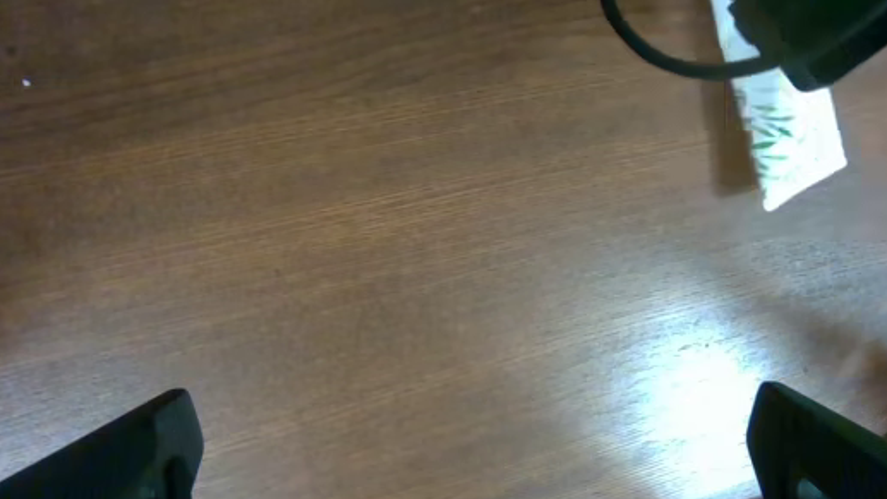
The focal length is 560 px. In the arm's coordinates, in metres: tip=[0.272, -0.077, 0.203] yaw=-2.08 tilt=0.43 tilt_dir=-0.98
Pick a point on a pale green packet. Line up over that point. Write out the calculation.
Pale green packet: pixel (788, 117)
Spot straight below the gripper: (397, 252)
Offset right in the image ≈ 0.231 m
Offset up in the image ≈ 0.079 m
Image right, in the arm's axes = (cos(yaw), sin(yaw)) = (cos(-2.08), sin(-2.08)) = (-0.487, -0.873)
Image up, in the arm's axes = (-sin(yaw), cos(yaw)) = (0.873, -0.487)
Move = offset right × image right + offset up × image up = 0.231 × (-0.487, -0.873) + 0.079 × (0.873, -0.487) = (-0.044, -0.240) m
New position = tip + move = (0.272, -0.077) + (-0.044, -0.240) = (0.228, -0.317) m
Distance to move = √((-0.044)² + (-0.240)²) = 0.244 m
Lined up already (within 0.02 m)? 0.244 ≥ 0.02, so no
